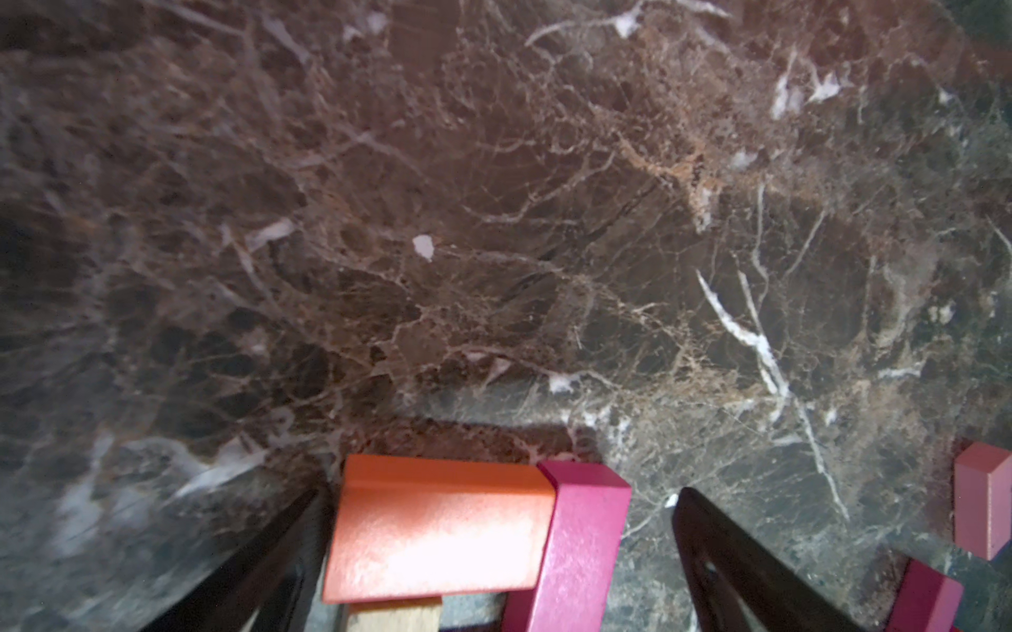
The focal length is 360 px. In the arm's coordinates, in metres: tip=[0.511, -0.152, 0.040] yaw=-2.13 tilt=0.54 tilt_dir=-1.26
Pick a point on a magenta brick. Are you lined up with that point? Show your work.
Magenta brick: pixel (581, 547)
Where the gripper would land: (493, 499)
Error right in the image ≈ 0.029 m
Error up in the image ≈ -0.021 m
Image right, in the arm's axes = (cos(yaw), sin(yaw)) = (cos(-2.13), sin(-2.13)) = (-0.531, -0.848)
Image up, in the arm's axes = (-sin(yaw), cos(yaw)) = (0.848, -0.531)
Move = error right × image right + error up × image up = 0.029 × (-0.531, -0.848) + (-0.021) × (0.848, -0.531) = (-0.033, -0.013) m
New position = tip + move = (0.511, -0.152) + (-0.033, -0.013) = (0.478, -0.165) m
Distance to move = √((-0.033)² + (-0.013)²) = 0.035 m
Lined up (within 0.02 m)? 0.035 ≥ 0.02, so no
